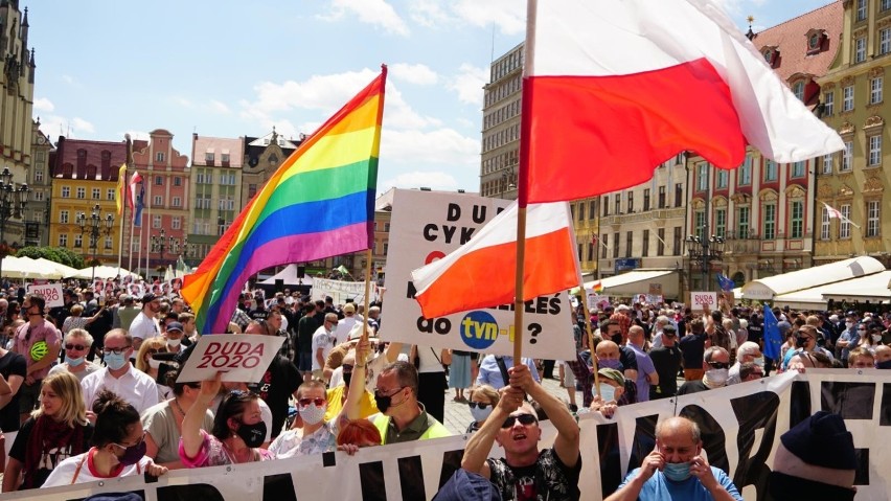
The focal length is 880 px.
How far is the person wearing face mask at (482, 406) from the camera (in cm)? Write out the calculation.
Opposite edges: (496, 389), (466, 432)
Actual size ≈ 35.3 cm
Size in the image = √((496 - 466)² + (432 - 389)²) = 52 px
Distance from the camera = focal length × actual size / size in the image = 880 × 35.3 / 52 = 597.4 cm
